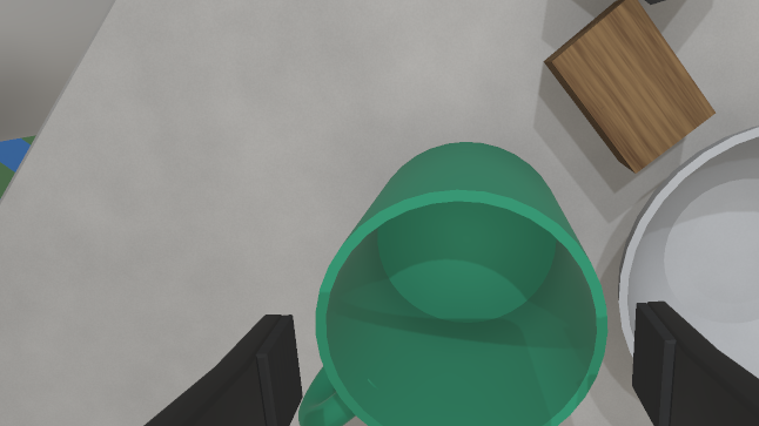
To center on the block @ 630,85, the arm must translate right.
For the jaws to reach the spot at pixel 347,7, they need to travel 4.3 cm to the left, 8.0 cm up and 13.4 cm forward.
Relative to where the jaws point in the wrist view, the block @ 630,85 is 5.2 cm up.
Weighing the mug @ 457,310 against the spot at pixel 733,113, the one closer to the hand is the mug @ 457,310.
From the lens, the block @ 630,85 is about 21.7 cm away.
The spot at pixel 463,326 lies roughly 13.5 cm from the fingertips.
